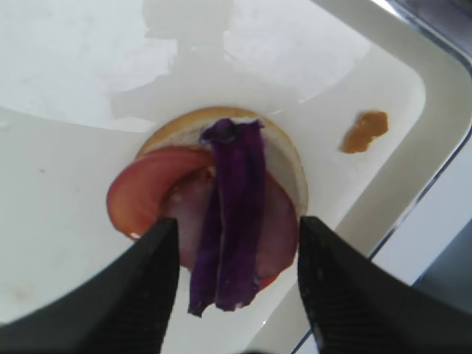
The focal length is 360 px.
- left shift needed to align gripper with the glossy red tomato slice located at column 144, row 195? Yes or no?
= Yes
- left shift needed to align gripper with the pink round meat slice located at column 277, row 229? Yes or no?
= No
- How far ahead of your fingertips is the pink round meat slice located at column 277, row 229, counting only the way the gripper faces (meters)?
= 0.03
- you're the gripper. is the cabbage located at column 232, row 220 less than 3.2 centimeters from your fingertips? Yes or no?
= Yes
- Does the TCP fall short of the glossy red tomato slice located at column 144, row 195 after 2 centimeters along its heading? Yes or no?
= Yes
